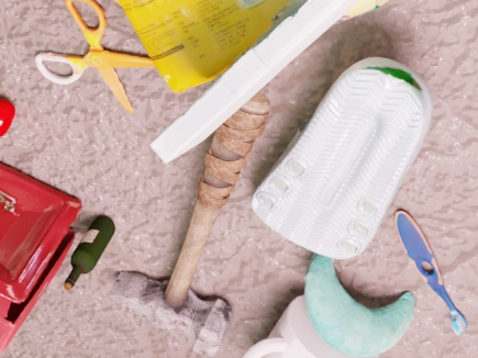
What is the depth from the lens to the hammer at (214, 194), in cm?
91.1
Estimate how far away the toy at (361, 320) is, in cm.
90.7
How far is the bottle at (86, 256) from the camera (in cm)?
96.8
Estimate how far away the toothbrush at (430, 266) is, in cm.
89.8
